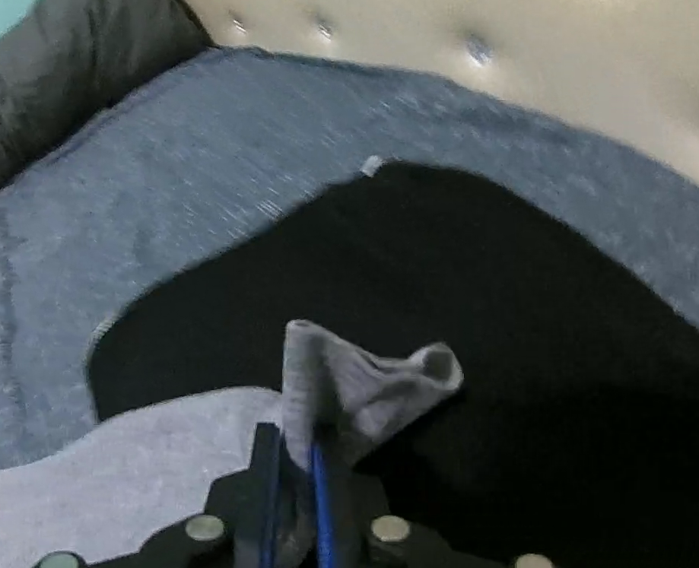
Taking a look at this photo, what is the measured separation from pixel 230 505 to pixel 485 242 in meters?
0.135

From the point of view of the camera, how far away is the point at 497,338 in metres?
0.150

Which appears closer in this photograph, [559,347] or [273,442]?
[273,442]

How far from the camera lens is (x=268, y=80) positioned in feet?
1.517

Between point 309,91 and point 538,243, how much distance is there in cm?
31.4

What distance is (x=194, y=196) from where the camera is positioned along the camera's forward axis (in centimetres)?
35.7

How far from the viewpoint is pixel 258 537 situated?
0.074 meters

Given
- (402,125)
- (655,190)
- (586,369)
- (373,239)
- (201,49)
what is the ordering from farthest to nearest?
(201,49) → (402,125) → (655,190) → (373,239) → (586,369)

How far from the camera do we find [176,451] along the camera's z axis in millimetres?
165

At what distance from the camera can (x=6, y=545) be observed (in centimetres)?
17.2

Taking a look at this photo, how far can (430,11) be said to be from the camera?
1.061ft

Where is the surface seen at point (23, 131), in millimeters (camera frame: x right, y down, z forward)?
(-458, -233, 530)

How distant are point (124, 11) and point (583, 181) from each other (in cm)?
62.4

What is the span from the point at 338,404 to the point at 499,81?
0.295 m

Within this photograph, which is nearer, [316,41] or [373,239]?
[373,239]

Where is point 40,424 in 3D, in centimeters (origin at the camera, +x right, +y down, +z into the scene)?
(-19.4, 8.8, 24.0)

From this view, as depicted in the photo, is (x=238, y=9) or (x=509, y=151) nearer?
(x=509, y=151)

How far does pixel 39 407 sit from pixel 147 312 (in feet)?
0.412

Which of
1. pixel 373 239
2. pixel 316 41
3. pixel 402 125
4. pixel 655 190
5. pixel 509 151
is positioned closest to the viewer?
pixel 373 239

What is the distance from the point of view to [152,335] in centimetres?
20.5

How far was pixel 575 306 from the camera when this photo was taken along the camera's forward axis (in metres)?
0.153

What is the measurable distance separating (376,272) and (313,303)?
0.089ft

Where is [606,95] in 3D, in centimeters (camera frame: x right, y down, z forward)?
(17.0, -12.3, 25.4)
